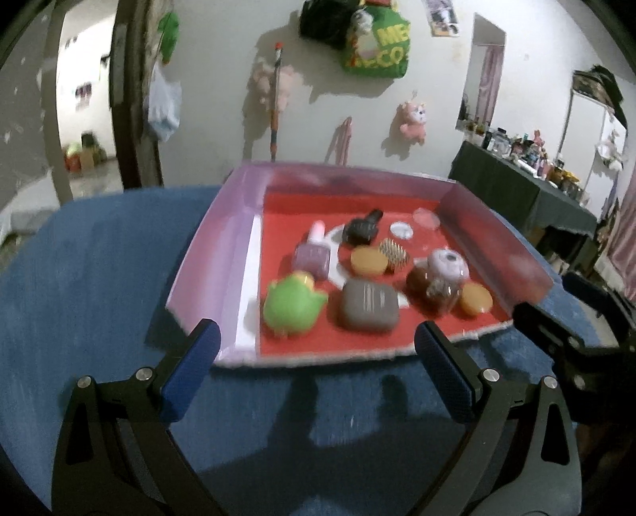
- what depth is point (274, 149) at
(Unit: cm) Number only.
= 108.9
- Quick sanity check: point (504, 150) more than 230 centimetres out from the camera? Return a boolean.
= False
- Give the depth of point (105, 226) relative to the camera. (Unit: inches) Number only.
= 10.3
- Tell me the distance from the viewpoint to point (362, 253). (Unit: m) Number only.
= 0.243
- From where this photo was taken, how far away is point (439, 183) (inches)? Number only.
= 12.6
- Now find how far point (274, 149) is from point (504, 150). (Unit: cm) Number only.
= 135.0
